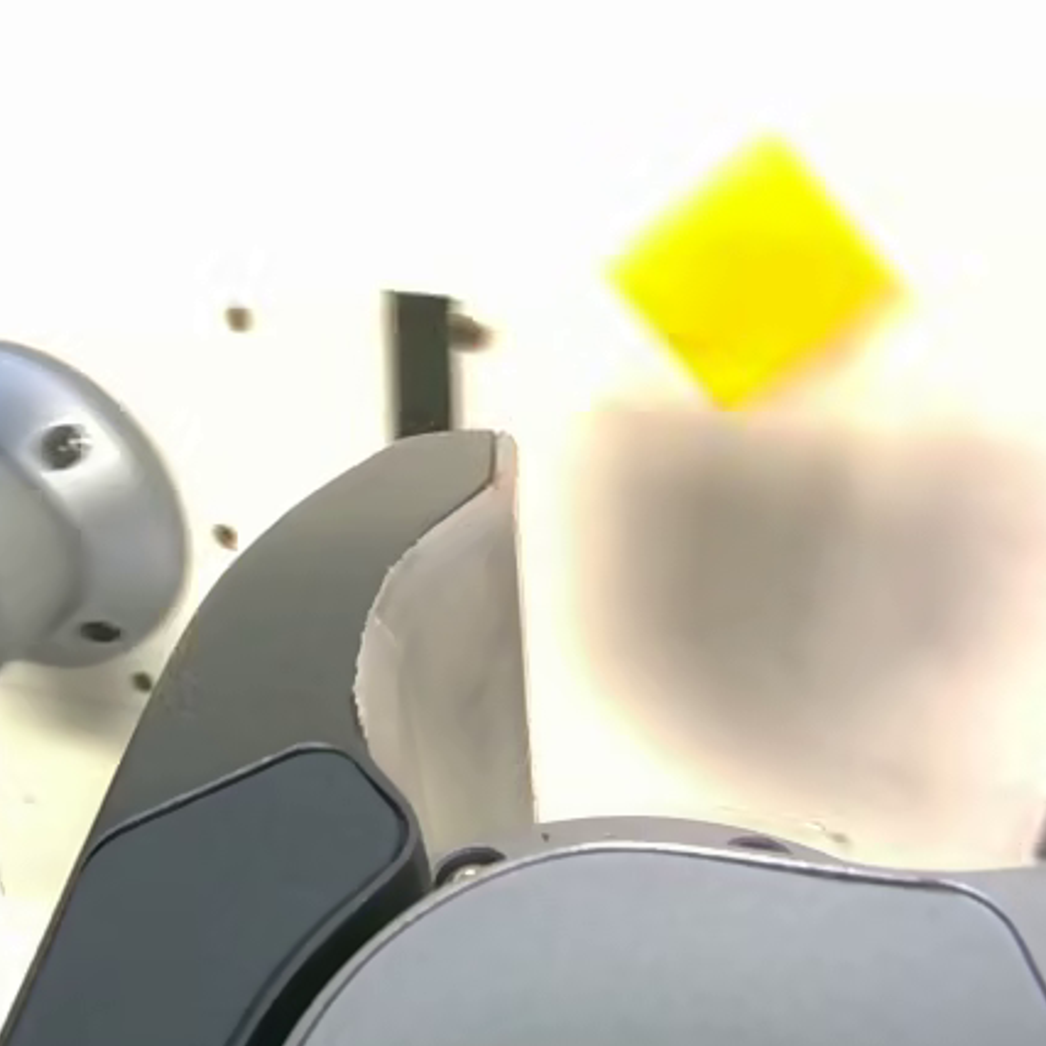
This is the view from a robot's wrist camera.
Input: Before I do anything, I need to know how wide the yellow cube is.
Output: roughly 3.8cm
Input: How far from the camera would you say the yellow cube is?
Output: roughly 18.1cm
